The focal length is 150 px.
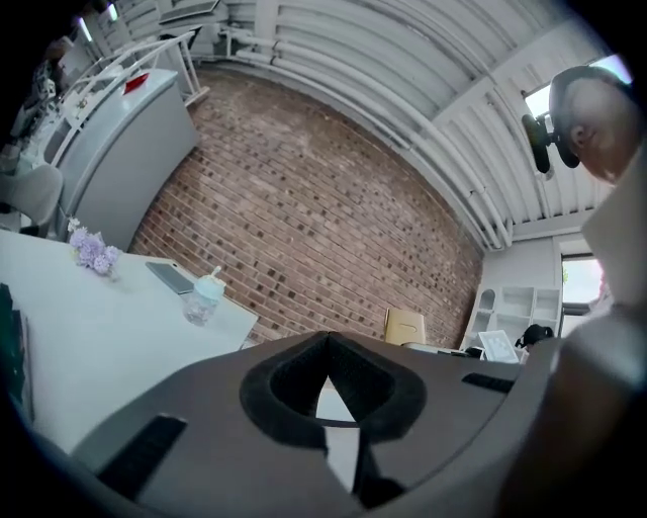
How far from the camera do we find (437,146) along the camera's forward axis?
3.633ft

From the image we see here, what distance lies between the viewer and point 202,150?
2.706 feet

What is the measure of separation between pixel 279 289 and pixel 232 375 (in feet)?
3.119

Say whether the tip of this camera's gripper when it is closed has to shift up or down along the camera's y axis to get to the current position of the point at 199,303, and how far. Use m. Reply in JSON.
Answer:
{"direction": "down", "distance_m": 0.086}

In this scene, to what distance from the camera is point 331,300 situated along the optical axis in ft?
3.430

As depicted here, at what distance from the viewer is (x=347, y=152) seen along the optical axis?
1.162 metres

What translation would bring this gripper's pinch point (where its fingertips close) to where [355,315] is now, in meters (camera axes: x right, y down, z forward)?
(0.217, 0.383, 0.982)

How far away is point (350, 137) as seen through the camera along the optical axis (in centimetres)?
118.7

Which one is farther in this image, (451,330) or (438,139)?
(451,330)

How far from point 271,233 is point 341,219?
0.504m

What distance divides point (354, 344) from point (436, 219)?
1.863 m

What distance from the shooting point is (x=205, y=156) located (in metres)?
0.833

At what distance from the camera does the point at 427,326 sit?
51.94 inches

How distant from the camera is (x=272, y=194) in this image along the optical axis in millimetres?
970

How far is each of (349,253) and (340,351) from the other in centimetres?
103.3

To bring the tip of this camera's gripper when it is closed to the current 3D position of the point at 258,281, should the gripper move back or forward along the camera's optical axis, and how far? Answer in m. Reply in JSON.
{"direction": "forward", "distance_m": 0.806}

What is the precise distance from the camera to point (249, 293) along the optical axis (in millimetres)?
895

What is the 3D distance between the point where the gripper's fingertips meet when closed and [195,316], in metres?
0.503

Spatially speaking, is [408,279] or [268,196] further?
[408,279]

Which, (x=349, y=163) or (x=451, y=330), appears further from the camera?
(x=451, y=330)

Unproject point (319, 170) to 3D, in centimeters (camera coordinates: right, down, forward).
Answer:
(-4.0, -66.1, 107.9)

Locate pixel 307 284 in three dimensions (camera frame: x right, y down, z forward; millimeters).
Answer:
(-116, 187, 1006)

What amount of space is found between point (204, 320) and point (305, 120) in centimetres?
156.2

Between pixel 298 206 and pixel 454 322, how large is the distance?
2.169 metres

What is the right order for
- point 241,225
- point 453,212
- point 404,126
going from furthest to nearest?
point 453,212 > point 404,126 > point 241,225

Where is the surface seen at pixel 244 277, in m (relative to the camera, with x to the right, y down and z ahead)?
(-0.509, 0.131, 0.891)

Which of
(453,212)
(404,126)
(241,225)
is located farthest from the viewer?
(453,212)
